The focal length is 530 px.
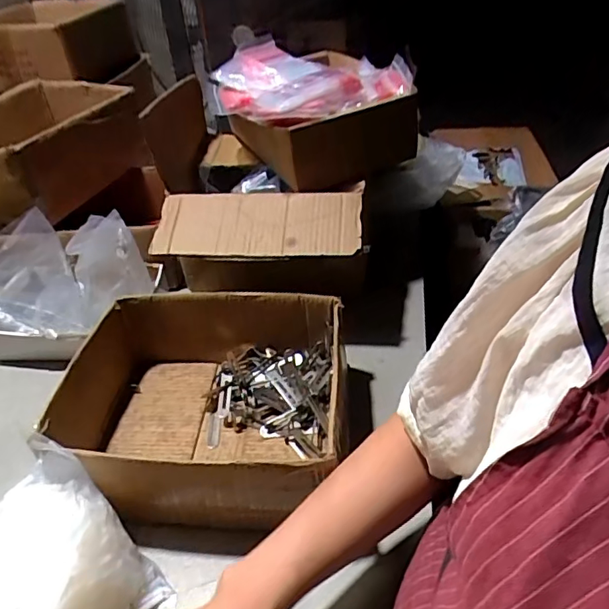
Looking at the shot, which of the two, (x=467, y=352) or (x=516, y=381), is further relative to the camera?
(x=467, y=352)

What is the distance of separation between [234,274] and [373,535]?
1.891ft

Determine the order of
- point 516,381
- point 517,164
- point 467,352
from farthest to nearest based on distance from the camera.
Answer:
point 517,164, point 467,352, point 516,381

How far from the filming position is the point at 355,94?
2.576 ft

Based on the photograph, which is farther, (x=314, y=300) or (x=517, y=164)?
(x=517, y=164)

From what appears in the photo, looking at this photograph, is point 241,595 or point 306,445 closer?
point 241,595

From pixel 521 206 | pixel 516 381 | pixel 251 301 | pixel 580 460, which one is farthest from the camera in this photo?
pixel 521 206

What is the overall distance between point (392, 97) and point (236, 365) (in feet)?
1.52

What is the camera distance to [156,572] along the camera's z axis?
0.53 m

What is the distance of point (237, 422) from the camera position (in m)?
0.68

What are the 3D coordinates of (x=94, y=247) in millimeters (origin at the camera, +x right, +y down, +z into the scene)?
(-323, -88, 810)

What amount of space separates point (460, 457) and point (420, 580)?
11.6cm

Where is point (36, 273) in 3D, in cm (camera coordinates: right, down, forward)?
(-45.1, -5.2, 88.7)

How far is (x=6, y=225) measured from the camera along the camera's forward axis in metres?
0.86

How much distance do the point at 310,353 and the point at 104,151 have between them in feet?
1.90

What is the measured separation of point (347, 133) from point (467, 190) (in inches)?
26.80

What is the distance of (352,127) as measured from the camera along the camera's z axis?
784mm

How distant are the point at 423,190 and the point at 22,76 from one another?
0.84 m

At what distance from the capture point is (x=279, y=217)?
75.2cm

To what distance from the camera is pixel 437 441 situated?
371 mm

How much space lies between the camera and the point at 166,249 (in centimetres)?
73.9

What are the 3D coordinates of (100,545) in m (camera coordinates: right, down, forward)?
(-0.188, 0.223, 0.487)

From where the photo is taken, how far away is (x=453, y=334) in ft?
1.09
